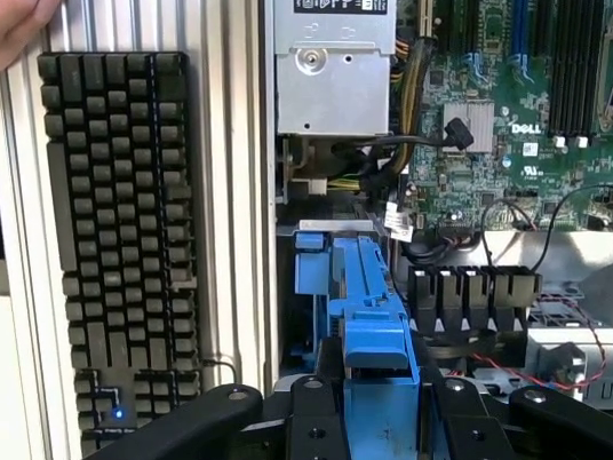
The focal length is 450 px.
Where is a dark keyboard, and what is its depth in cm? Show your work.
Position in the image: (116, 121)
Endpoints: (60, 254), (194, 248)
Apparent size = √((194 − 60)² + (254 − 248)²) = 134 px
Actual size ≈ 12.0 cm
Depth = focal length × actual size / apparent size = 450 × 12.0 / 134 = 40.3 cm
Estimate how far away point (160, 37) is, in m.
0.40
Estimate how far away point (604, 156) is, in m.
0.41
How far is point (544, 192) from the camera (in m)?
0.41
